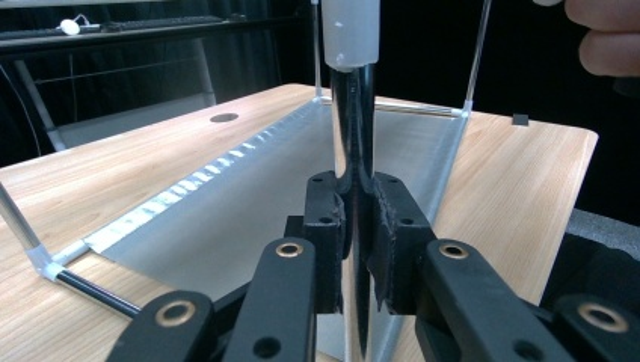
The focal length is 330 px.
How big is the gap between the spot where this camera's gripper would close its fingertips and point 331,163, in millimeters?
289

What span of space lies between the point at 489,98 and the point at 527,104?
0.117m

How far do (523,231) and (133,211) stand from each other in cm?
36.5

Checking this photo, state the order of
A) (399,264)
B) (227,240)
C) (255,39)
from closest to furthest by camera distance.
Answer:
1. (399,264)
2. (227,240)
3. (255,39)

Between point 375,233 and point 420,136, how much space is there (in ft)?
1.316

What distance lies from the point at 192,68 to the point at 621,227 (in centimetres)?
209.1

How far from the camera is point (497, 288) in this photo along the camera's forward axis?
0.196 feet

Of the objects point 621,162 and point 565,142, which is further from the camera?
point 621,162

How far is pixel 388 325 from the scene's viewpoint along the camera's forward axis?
0.201 metres

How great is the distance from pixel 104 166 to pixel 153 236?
0.210 meters

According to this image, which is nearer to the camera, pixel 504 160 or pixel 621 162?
pixel 504 160

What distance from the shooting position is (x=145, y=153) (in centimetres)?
47.1

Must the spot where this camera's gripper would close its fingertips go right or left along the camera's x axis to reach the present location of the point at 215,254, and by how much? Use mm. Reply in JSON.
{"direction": "left", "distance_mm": 96}

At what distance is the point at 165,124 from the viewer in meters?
0.584

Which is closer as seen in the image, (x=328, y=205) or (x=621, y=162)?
(x=328, y=205)

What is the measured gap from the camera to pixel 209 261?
262 millimetres

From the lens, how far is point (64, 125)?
1457 mm

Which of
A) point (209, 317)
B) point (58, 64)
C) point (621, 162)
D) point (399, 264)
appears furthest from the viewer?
point (58, 64)

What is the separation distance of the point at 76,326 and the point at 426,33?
1.160 m

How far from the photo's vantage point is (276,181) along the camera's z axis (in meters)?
0.370

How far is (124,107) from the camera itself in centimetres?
173.7

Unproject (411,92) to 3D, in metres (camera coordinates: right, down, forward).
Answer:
(0.328, -0.323, 1.186)

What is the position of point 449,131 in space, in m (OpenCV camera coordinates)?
(0.185, -0.072, 0.472)

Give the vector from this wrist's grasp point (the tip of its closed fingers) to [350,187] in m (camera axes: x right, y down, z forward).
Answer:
(-0.001, -0.006, -0.022)

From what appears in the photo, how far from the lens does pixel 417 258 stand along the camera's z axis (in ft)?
0.255

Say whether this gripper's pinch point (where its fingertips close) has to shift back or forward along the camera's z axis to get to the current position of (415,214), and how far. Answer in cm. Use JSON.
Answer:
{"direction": "back", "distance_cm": 3.2}

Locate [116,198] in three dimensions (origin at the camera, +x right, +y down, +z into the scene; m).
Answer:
(-0.225, 0.018, 0.360)
